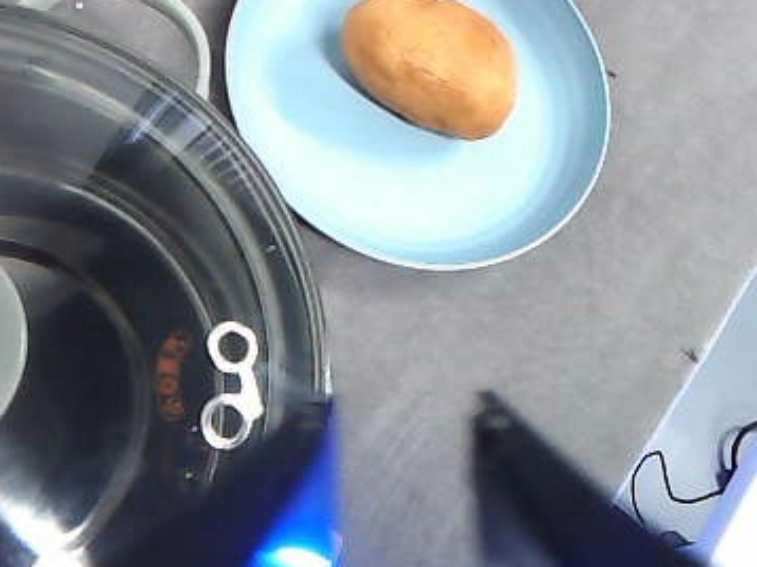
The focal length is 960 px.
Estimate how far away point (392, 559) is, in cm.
43.2
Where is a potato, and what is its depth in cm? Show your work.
Position in the image: (432, 58)
Edges: (346, 17), (514, 101)
Size in pixels = √((514 - 346)² + (101 - 17)²) = 188 px
Real size ≈ 9.1 cm
Depth = focal length · real size / size in pixels = 960 · 9.1 / 188 = 46.5 cm
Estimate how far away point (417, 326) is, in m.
0.468
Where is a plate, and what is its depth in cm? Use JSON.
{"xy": [409, 195], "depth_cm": 48.1}
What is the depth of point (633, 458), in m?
0.474
